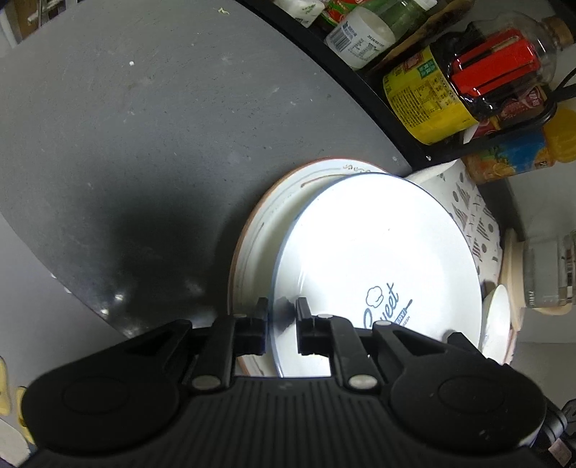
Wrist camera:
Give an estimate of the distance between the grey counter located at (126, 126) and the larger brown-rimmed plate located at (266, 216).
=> 11.7 cm
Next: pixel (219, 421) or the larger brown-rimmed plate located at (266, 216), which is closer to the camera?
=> Pixel (219, 421)
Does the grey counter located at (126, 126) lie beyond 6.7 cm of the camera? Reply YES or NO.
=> YES
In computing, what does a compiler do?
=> It translates source code into another form, usually machine code that a computer can run.
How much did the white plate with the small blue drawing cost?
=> Can't tell from a photo.
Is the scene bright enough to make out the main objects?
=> Yes, it's lit well enough.
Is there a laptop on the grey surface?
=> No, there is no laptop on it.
